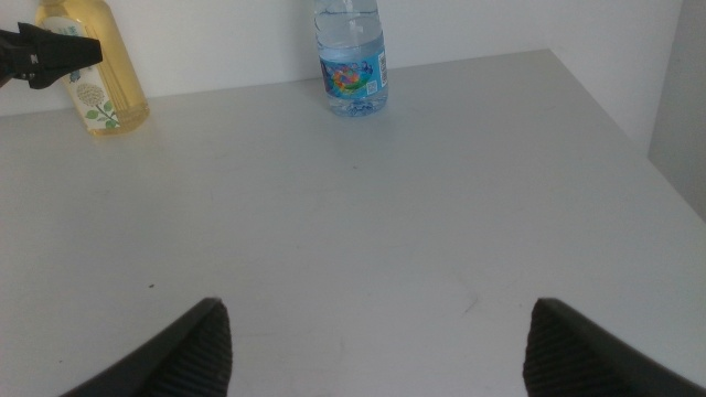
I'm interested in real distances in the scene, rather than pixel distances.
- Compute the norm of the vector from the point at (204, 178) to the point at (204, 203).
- Approximately 4.2 cm
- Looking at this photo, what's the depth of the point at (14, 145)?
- Approximately 56.7 cm
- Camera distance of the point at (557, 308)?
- Approximately 10.8 cm
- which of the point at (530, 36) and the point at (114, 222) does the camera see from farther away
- The point at (530, 36)
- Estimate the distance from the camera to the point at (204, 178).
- Approximately 45.5 cm
